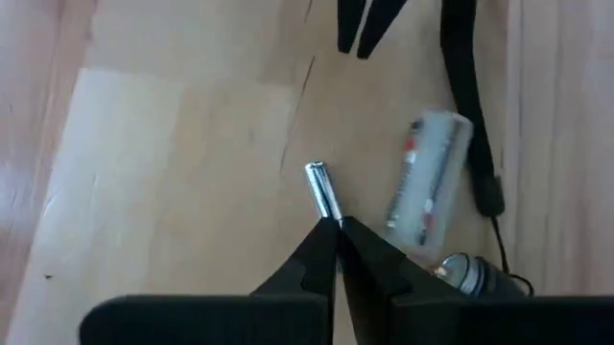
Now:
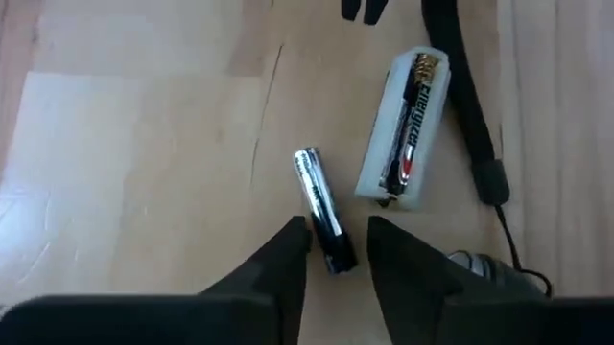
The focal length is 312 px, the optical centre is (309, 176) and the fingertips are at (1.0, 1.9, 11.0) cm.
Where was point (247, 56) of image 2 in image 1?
[279, 68]
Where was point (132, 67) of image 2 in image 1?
[174, 70]
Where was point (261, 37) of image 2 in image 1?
[293, 53]
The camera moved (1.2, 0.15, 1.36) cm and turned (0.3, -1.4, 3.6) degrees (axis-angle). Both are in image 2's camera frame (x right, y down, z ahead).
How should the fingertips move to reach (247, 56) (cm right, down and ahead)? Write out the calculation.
In image 1: (279, 68)
Lens distortion: small
Corrected for the turn = (279, 68) rotated by (-0.3, 1.4, -3.6) degrees = (280, 72)
Parallax in x = 280 - 247 = 33 px
Pixels from centre = 280 - 309 = -29 px
Depth = (focal length * move right - pixels from centre * move ahead) / parallax = (312 * 1.2 - (-29) * 1.36) / 33 = (374.4 - (-39.44)) / 33 = 413.84 / 33 = 12.5 cm
Right of the camera = (x - centre x) * depth / focal length = (247 - 309) * 12.5 / 312 = -2.5 cm
Down from the camera = (y - centre y) * depth / focal length = (56 - 176) * 12.5 / 312 = -4.8 cm
Offset = (right, down, depth) - fingertips = (-2.5, -4.8, 12.5) - (1.0, 1.9, 11.0) = (-3.5, -6.7, 1.5) cm
Would closing now pinch that exact spot? no
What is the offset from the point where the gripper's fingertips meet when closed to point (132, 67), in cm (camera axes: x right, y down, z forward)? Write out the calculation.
In image 1: (174, 70)
Lens distortion: small
Corrected for the turn = (174, 70) rotated by (-0.3, 1.4, -3.6) degrees = (177, 81)
Parallax in x = 177 - 132 = 45 px
Pixels from centre = 177 - 309 = -132 px
Depth = (focal length * move right - pixels from centre * move ahead) / parallax = (312 * 1.2 - (-132) * 1.36) / 45 = (374.4 - (-179.52)) / 45 = 553.92 / 45 = 12.3 cm
Right of the camera: about -7.1 cm
Down from the camera: about -4.4 cm
Offset = (right, down, depth) - fingertips = (-7.1, -4.4, 12.3) - (1.0, 1.9, 11.0) = (-8.1, -6.3, 1.3) cm
Would closing now pinch that exact spot? no
